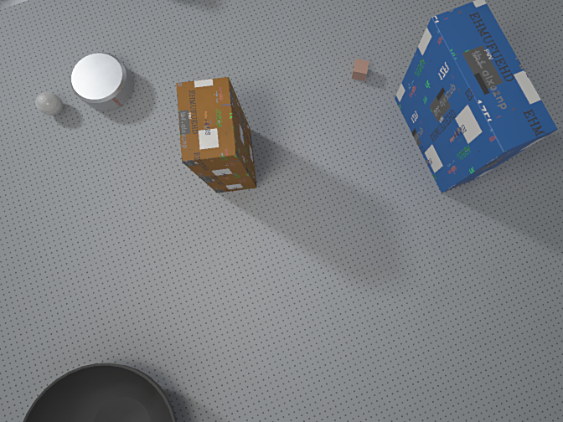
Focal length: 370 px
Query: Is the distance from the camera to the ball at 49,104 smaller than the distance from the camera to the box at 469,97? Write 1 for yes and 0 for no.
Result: 0
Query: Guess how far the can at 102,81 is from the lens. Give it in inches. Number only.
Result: 23.6
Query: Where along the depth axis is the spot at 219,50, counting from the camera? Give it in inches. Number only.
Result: 24.9
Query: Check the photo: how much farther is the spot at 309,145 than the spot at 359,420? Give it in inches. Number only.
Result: 3.1
